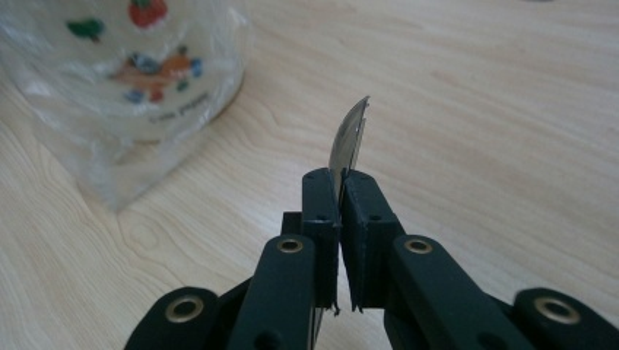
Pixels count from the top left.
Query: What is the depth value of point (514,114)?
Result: 8.4 inches
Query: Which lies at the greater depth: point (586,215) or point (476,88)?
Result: Point (476,88)
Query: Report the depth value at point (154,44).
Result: 7.4 inches
